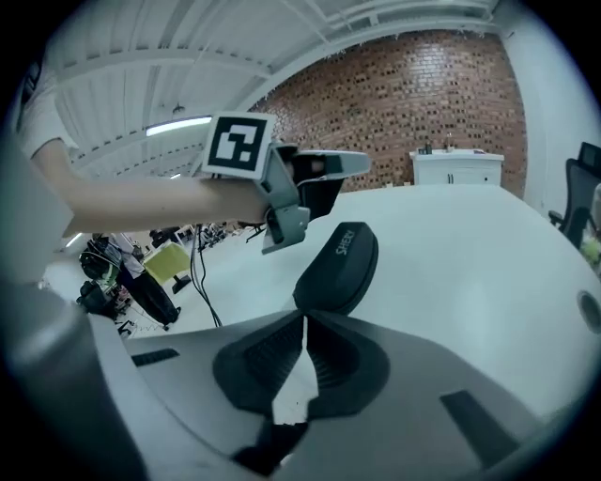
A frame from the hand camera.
How far away does pixel column 364, row 161 sit from the point where this was shot?
[A] 0.083 m
[B] 0.154 m
[B] 0.154 m
Report the depth value at pixel column 280, row 266.
[A] 0.301 m
[B] 0.607 m
[C] 0.150 m
[A] 0.301 m
what depth is pixel column 200, row 155 at
[A] 2.110 m
[B] 3.525 m
[B] 3.525 m
Pick the farther one: pixel column 405, row 157 or pixel column 422, row 291.
[A] pixel column 422, row 291
[B] pixel column 405, row 157
[B] pixel column 405, row 157
Checking: how far is pixel column 292, row 233 from my camera right now?
[A] 0.242 m
[B] 0.351 m
[C] 0.167 m
[C] 0.167 m
Tell me if pixel column 242, row 237 is nearer to the camera than 1 m.
[A] Yes
[B] No
[B] No
Using depth, how far is pixel column 405, row 157 from pixel column 292, row 233?
[A] 2.103 m
[B] 4.431 m
[A] 2.103 m
